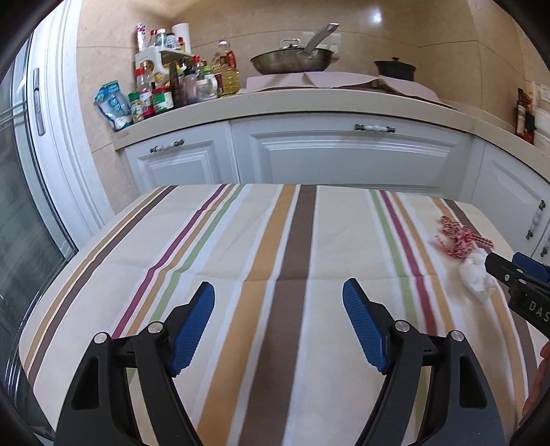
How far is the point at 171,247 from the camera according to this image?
0.265 metres

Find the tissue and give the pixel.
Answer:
(476,274)

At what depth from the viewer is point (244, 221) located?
0.302 metres

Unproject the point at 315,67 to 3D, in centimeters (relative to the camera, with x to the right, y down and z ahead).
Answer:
(13.0, -56.3, 55.6)

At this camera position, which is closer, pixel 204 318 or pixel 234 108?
pixel 204 318

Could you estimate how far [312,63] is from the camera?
539 millimetres

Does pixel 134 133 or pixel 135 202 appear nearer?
pixel 135 202

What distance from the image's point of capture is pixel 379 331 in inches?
2.74

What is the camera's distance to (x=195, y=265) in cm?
23.5

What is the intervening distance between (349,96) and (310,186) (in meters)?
0.288

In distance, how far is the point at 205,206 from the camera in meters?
0.351

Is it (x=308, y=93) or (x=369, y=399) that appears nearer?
(x=369, y=399)

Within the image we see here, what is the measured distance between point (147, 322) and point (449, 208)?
478 millimetres

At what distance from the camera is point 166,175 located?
0.587m

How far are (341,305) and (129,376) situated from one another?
0.210 m

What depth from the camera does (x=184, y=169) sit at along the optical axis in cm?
57.5

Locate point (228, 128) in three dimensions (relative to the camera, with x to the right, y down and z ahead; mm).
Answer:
(-131, -272, 506)

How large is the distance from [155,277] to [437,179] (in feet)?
2.642
